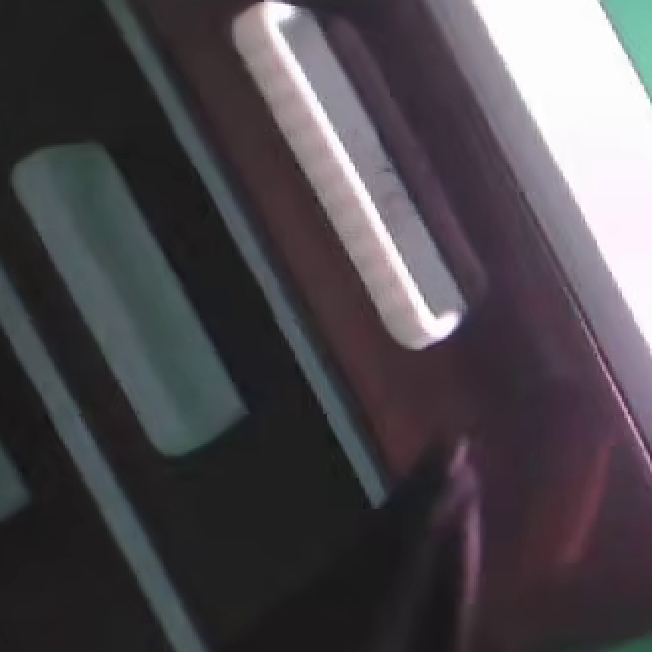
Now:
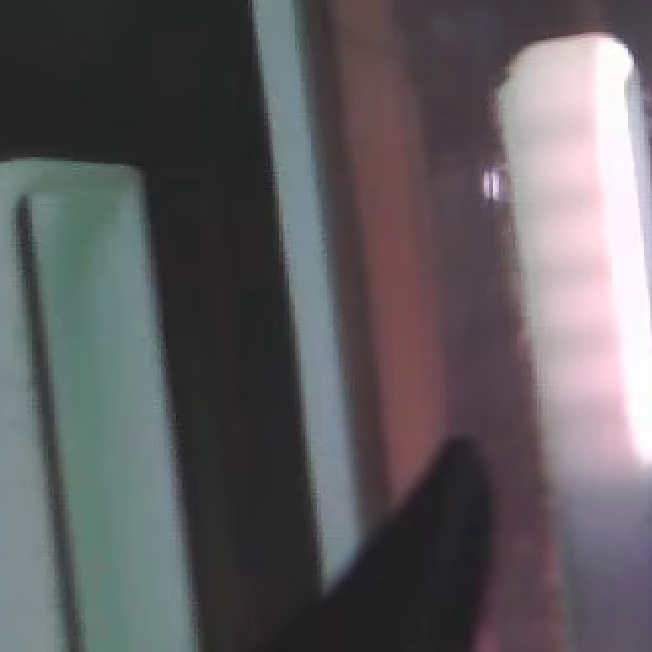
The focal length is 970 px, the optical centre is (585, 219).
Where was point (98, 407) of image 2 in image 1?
[134, 263]
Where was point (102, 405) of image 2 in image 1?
[136, 262]
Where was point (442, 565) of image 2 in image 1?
on the gripper
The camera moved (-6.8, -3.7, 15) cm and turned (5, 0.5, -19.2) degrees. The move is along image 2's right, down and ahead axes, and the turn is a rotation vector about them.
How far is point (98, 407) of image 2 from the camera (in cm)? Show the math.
In image 1: (134, 263)
Lens distortion: small
Without the rotation = (134, 263) rotated by (-5, -0.5, 19.2) degrees = (120, 194)
Disparity in y = 194 − 407 = -213 px
Pixels from centre = 194 − 219 = -25 px
Depth = (focal length × move down − pixels from centre × move ahead) ÷ disparity = (970 × (-3.7) − (-25) × 15) ÷ (-213) = (-3589 − (-375)) ÷ (-213) = -3214 ÷ (-213) = 15.1 cm
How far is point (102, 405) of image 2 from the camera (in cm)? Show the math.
In image 1: (136, 262)
Lens distortion: small
Without the rotation = (136, 262) rotated by (-5, -0.5, 19.2) degrees = (122, 193)
Disparity in y = 193 − 405 = -212 px
Pixels from centre = 193 − 219 = -26 px
Depth = (focal length × move down − pixels from centre × move ahead) ÷ disparity = (970 × (-3.7) − (-26) × 15) ÷ (-212) = (-3589 − (-390)) ÷ (-212) = -3199 ÷ (-212) = 15.1 cm
